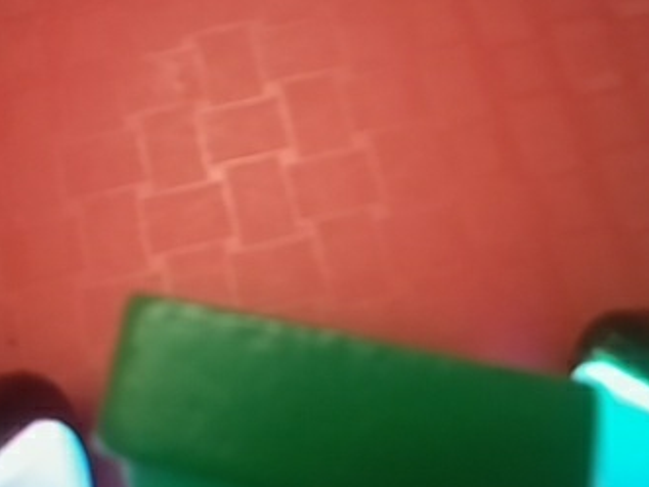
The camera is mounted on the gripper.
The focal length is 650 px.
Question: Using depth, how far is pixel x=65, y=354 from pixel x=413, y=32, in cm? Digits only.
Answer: 5.4

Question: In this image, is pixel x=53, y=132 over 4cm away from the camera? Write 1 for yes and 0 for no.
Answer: 1

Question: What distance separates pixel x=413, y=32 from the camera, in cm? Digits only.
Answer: 7.5

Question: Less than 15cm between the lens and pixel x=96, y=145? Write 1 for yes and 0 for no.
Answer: 1

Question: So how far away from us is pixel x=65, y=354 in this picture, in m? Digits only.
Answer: 0.071

